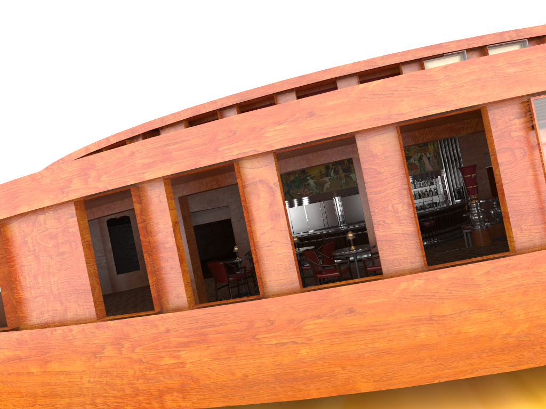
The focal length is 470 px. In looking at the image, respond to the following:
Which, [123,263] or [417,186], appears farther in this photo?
[123,263]

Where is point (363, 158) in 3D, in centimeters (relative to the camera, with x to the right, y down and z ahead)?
(92, -53, 480)

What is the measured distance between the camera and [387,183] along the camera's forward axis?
4767mm

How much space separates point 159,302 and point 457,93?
3827mm

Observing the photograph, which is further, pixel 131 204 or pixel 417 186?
pixel 417 186

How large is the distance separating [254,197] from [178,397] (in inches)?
92.1

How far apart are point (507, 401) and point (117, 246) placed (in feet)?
74.8

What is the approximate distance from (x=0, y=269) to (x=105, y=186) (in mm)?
2353

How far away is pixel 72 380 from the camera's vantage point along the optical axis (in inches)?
226

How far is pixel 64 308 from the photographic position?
6.01m

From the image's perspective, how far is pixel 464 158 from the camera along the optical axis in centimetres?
1640

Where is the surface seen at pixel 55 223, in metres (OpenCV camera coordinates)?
(-2.74, 0.16, 5.96)

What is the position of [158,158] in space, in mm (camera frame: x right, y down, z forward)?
(-1233, -565, 5072)

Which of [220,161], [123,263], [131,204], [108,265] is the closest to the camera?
[220,161]

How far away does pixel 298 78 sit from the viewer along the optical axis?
24.4 ft

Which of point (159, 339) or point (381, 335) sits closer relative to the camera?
point (381, 335)

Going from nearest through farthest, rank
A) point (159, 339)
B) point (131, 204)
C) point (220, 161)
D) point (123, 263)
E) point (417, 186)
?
1. point (220, 161)
2. point (159, 339)
3. point (131, 204)
4. point (417, 186)
5. point (123, 263)

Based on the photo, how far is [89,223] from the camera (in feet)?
49.0

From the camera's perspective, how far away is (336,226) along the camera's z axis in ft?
54.1

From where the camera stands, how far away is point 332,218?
16893mm

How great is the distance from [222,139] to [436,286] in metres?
2.57

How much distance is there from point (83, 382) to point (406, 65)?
20.9 ft

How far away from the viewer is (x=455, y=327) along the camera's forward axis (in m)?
4.51
